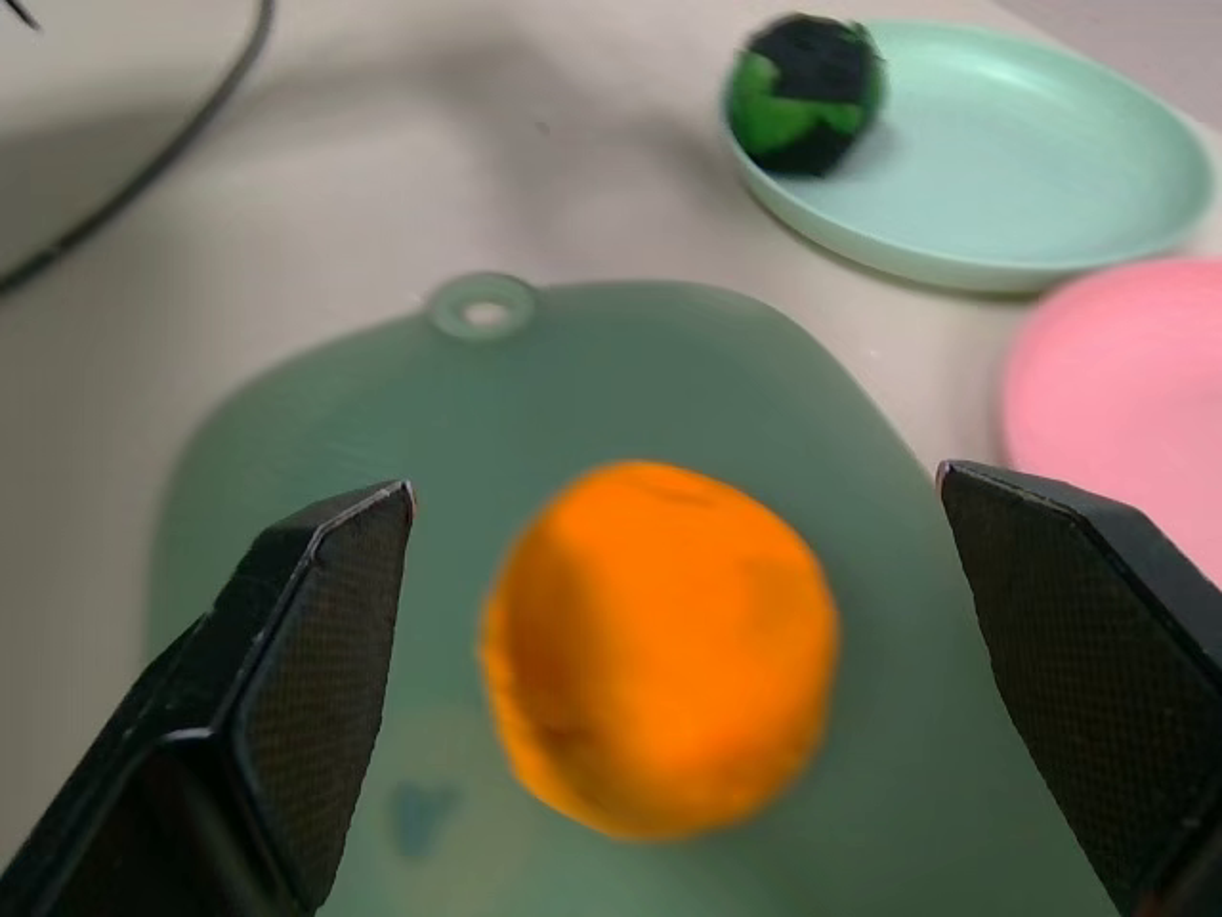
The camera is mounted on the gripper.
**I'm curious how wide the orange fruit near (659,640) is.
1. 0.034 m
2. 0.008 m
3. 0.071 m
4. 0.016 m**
3.

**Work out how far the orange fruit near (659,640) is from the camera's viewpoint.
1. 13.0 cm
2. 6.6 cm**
1.

